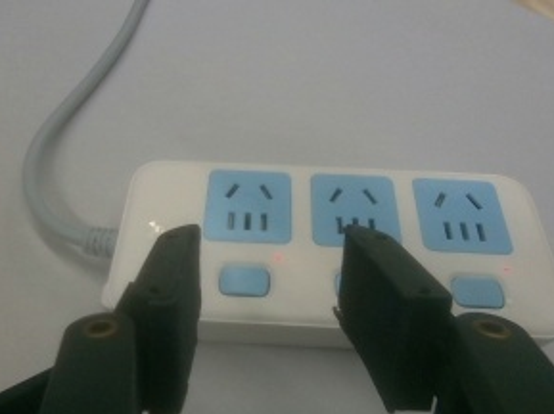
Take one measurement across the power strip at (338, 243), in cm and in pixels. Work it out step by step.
True span ≈ 7.2 cm
Edges: (335, 346), (341, 170)
Apparent span = √((341 - 335)² + (346 - 170)²) = 176 px
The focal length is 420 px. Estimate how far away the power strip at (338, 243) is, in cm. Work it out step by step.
Distance = focal length · true span / apparent span = 420 · 7.2 / 176 = 17.2 cm
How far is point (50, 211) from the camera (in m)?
0.186
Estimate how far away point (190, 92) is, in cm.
24.2
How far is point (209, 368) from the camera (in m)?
0.166
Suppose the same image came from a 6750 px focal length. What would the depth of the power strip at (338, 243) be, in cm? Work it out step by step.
Distance = focal length · true span / apparent span = 6750 · 7.2 / 176 = 276.1 cm
